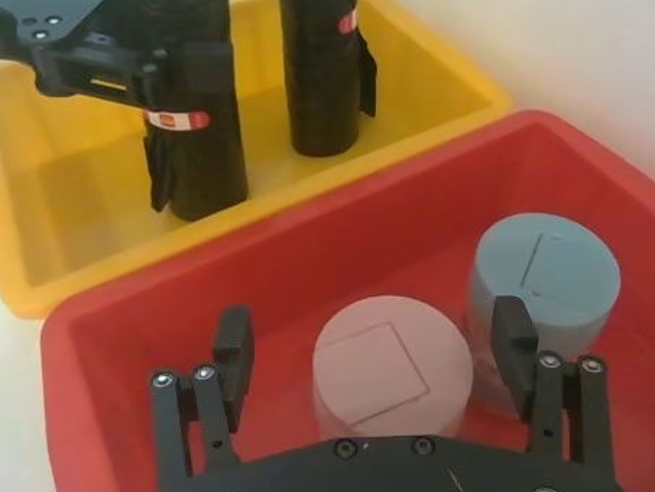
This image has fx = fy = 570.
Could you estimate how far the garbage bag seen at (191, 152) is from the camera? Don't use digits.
Two hundred eighty millimetres
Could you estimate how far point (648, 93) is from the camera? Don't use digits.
Two hundred fifty-three millimetres
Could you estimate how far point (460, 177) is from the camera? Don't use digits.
Two hundred fifty-seven millimetres
